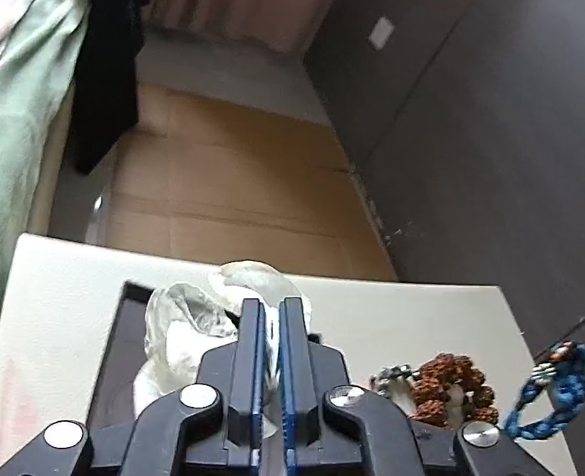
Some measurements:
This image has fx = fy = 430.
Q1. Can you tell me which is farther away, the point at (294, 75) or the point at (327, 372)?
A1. The point at (294, 75) is the more distant one.

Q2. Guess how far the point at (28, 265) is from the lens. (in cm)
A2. Roughly 22.5 cm.

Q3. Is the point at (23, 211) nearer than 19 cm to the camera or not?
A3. no

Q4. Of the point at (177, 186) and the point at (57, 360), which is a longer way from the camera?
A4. My answer is the point at (177, 186).

